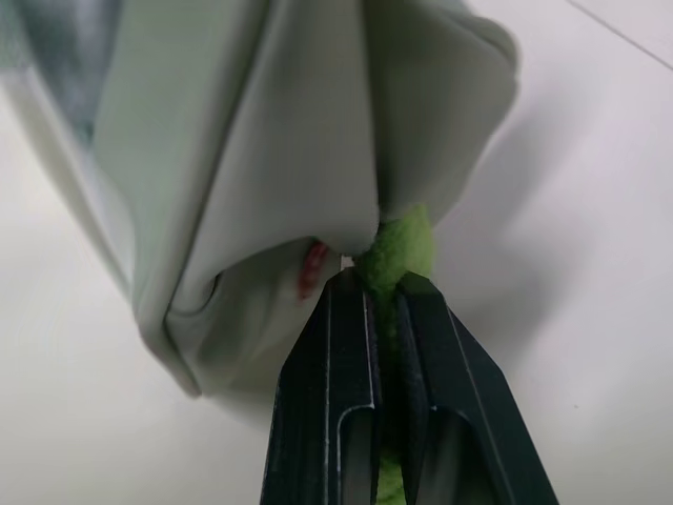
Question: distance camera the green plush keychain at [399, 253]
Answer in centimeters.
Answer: ~8.3 cm

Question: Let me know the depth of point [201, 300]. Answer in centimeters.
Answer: ~7.5 cm

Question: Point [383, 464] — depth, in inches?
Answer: ~2.7 in

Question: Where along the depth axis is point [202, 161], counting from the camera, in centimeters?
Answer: ~6.2 cm

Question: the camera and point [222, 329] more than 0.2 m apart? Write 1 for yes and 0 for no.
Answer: 0

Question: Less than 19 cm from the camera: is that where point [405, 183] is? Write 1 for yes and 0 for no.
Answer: 1

